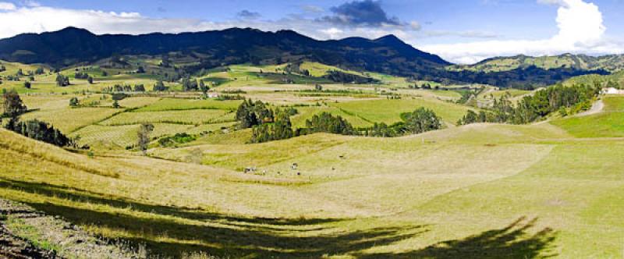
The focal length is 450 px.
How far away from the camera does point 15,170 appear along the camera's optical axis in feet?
128

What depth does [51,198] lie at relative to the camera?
2783 cm

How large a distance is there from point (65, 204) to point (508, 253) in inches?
1046

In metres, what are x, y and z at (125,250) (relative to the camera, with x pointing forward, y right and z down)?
(17.05, -7.06, 4.57)

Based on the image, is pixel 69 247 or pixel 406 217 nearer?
pixel 69 247

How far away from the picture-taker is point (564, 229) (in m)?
31.4

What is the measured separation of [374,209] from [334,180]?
28749 millimetres

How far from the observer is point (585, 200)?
41938 millimetres

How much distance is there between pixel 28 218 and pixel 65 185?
19.5 meters

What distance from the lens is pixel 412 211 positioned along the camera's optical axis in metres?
45.7

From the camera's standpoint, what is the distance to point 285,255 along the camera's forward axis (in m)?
25.0

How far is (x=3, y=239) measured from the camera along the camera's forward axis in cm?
1359

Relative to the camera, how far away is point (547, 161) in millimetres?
73875

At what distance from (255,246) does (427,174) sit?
53.9 meters

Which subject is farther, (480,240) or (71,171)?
(71,171)

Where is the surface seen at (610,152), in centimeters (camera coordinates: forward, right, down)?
(7275, 4830, 372)

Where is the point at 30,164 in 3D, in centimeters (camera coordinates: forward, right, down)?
(4338, -2714, 335)

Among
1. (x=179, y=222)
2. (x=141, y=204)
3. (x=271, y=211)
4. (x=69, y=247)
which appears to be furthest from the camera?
(x=271, y=211)

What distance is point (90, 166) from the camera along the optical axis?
51.1 metres

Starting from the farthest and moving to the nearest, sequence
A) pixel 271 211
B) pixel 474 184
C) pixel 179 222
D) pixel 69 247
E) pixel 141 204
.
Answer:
1. pixel 474 184
2. pixel 271 211
3. pixel 141 204
4. pixel 179 222
5. pixel 69 247

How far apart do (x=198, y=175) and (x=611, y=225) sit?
51.7 meters

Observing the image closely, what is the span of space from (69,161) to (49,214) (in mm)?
32108

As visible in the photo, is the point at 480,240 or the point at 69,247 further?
the point at 480,240
